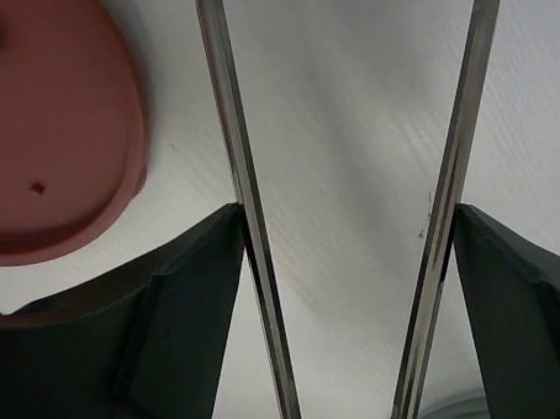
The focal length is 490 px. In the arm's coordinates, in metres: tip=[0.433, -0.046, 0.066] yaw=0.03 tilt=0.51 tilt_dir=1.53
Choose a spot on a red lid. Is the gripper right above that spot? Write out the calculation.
Red lid: at (51, 117)
Spot straight below the gripper: (344, 150)
Error right in the picture ≈ -0.115 m
Error up in the picture ≈ 0.018 m
Picture right, in the arm's axes = (cos(yaw), sin(yaw)) = (cos(0.03), sin(0.03)) = (1.000, 0.030)
Picture up, in the arm's axes = (-sin(yaw), cos(yaw)) = (-0.030, 1.000)
Move = error right × picture right + error up × picture up = -0.115 × (1.000, 0.030) + 0.018 × (-0.030, 1.000) = (-0.116, 0.015) m
Goal = tip + move = (0.433, -0.046) + (-0.116, 0.015) = (0.317, -0.031) m
Length of the move = √((-0.116)² + 0.015²) = 0.117 m
Lined up (within 0.02 m)? 0.117 ≥ 0.02, so no
